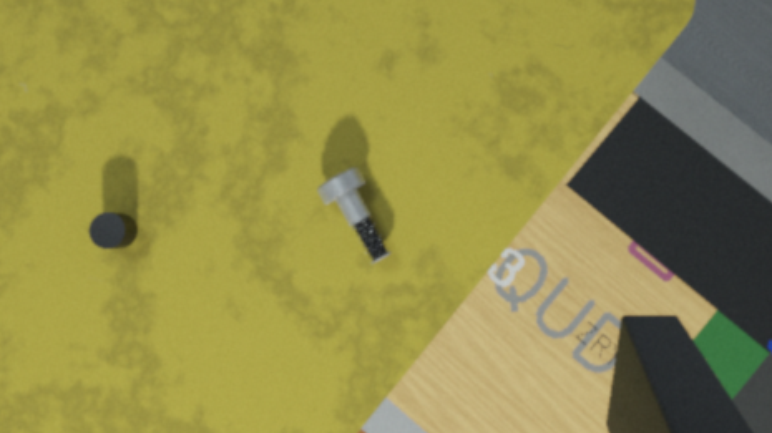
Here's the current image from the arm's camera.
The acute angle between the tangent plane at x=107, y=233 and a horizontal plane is 0°.
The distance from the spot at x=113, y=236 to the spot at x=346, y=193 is 9 centimetres.
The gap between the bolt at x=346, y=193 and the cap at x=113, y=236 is 8 centimetres.
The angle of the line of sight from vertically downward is 2°.
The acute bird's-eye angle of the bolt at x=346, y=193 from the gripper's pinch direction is 61°.
